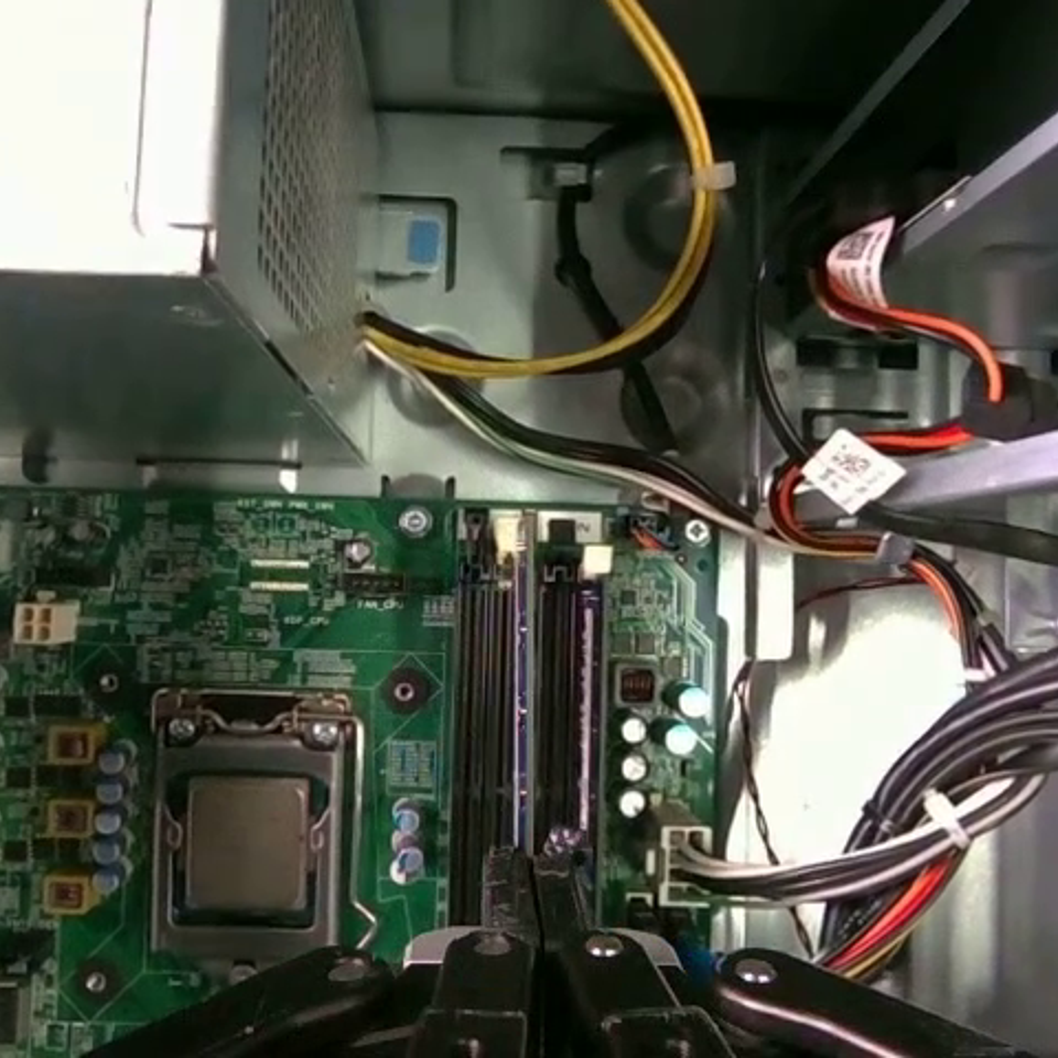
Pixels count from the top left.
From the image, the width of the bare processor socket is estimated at 0.03 m.
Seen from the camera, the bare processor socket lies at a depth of 0.21 m.
